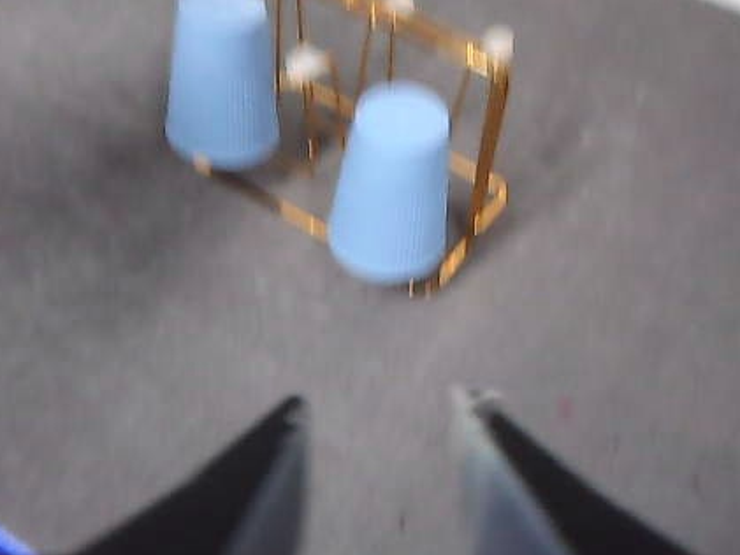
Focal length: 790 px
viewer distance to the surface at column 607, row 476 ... 19.4 inches
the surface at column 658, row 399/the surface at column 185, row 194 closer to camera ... the surface at column 658, row 399
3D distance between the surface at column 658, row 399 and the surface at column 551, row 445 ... 3.3 inches
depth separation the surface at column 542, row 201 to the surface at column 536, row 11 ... 5.5 inches
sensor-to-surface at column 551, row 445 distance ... 19.8 inches
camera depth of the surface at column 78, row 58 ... 26.9 inches
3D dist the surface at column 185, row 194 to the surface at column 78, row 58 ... 7.2 inches
